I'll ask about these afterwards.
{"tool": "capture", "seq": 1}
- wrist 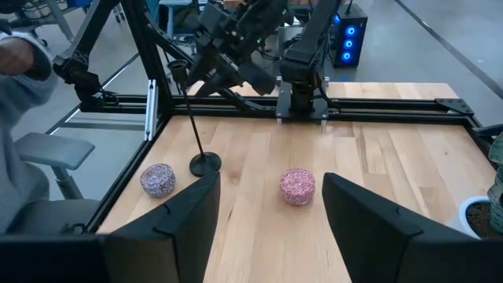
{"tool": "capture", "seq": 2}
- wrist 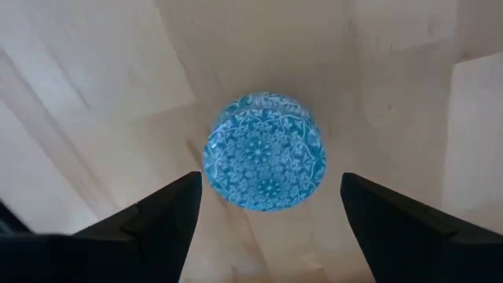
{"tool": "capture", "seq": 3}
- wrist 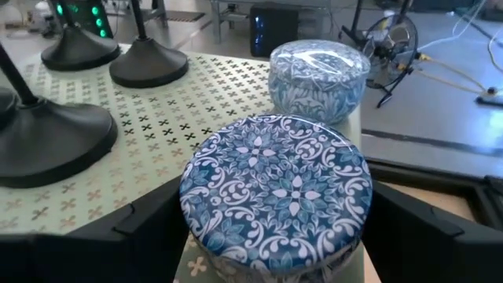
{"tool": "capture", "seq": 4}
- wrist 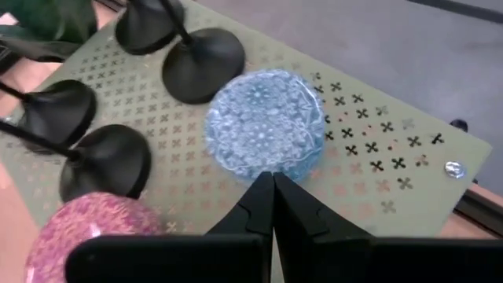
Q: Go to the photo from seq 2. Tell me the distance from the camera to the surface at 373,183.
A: The depth is 0.093 metres.
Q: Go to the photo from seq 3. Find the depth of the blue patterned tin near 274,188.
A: Somewhere near 0.079 metres.
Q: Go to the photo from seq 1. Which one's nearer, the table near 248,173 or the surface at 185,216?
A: the surface at 185,216
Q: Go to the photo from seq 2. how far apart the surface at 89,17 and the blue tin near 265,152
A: Roughly 0.114 metres.
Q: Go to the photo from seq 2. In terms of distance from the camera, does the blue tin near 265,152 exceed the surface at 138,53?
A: No
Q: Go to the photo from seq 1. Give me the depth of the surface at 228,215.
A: The depth is 0.447 metres.
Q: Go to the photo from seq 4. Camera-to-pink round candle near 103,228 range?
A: Around 0.119 metres.
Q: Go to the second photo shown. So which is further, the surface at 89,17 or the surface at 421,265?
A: The surface at 89,17 is more distant.
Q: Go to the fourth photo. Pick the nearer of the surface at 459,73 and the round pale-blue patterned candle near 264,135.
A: Looks like the round pale-blue patterned candle near 264,135.
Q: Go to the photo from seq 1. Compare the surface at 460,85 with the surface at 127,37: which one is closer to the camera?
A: The surface at 460,85, it seems.
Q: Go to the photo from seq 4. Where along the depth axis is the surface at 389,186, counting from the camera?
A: Looks like 0.134 metres.
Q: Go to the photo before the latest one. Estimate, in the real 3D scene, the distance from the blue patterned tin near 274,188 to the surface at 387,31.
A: Somewhere around 2.365 metres.
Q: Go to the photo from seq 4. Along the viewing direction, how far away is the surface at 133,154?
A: 0.170 metres, roughly.
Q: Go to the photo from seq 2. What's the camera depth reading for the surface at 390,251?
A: 0.075 metres, roughly.
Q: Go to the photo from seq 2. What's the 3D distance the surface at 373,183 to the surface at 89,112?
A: Close to 0.161 metres.
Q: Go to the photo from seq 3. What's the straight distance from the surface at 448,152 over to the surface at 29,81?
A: Around 1.976 metres.
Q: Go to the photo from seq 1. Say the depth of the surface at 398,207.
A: That's 0.073 metres.
